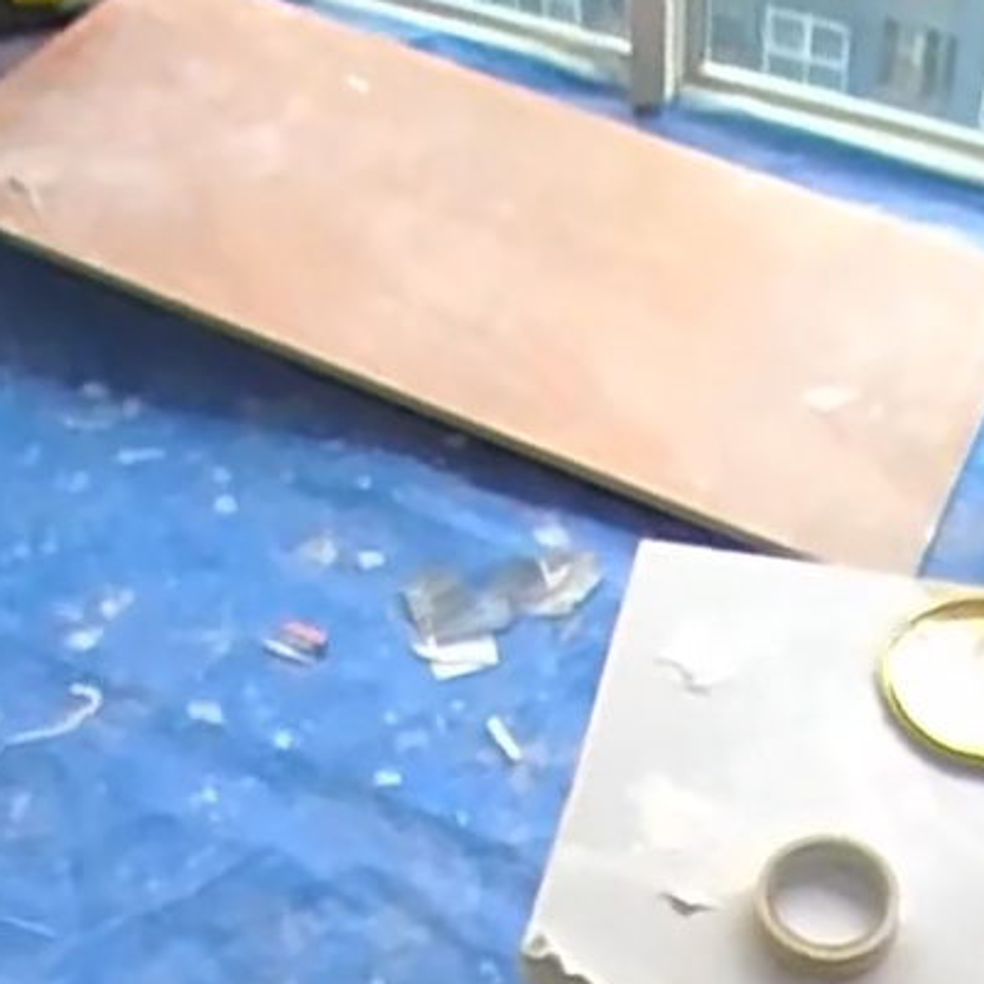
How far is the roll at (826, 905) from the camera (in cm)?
119.4
